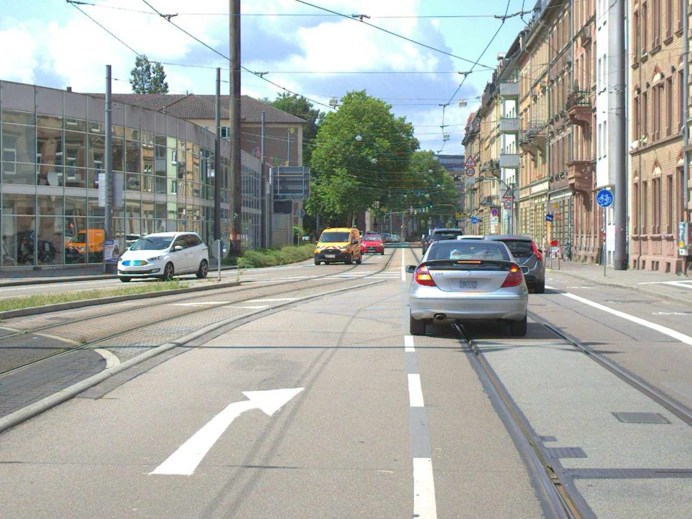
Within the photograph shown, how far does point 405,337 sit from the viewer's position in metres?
22.4

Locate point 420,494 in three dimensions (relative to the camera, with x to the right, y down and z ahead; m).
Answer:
(0.45, 1.40, 9.09)

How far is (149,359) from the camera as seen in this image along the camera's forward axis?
59.4 feet

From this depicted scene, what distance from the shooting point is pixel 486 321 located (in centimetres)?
2093

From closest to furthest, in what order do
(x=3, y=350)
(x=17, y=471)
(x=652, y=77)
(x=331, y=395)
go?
(x=17, y=471) < (x=331, y=395) < (x=3, y=350) < (x=652, y=77)

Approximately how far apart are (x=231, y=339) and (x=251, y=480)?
39.9 ft

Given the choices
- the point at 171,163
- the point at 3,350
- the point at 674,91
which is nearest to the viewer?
the point at 3,350

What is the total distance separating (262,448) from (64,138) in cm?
6333

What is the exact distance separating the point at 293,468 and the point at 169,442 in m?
1.52

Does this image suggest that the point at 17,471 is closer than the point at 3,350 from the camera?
Yes

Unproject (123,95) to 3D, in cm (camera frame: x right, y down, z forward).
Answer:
(-845, -620, 5740)

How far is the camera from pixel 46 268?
192 ft

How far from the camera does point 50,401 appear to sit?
537 inches

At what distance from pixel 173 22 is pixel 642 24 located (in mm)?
35089

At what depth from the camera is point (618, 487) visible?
9403mm

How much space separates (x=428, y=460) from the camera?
10.4 metres

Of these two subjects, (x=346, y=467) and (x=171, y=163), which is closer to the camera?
(x=346, y=467)

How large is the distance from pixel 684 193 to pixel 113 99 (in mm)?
25001

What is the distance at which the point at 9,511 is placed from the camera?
8.32 meters

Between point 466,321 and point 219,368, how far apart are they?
16.4 feet

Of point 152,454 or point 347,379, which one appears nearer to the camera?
point 152,454

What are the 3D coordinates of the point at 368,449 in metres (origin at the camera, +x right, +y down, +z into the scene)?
(0.17, 1.36, 10.96)

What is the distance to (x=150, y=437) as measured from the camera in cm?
1141
